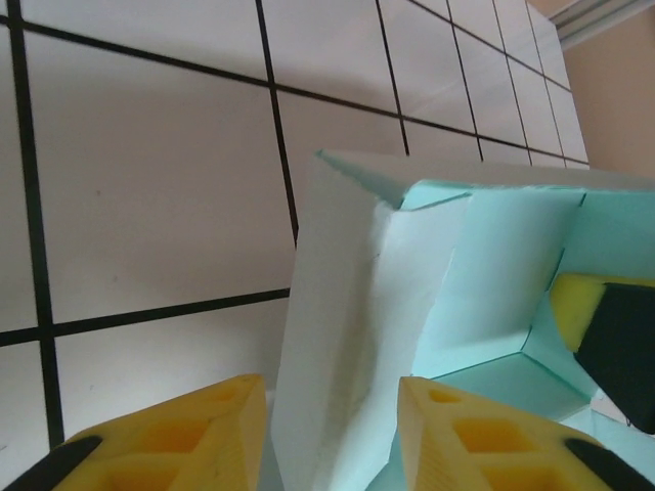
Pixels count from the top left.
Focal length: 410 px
With the tile at column 165, row 196 as reference, camera depth of the paper box at column 428, row 261: closer.
In the frame, the tile at column 165, row 196 relative to the paper box at column 428, row 261 is on the left.
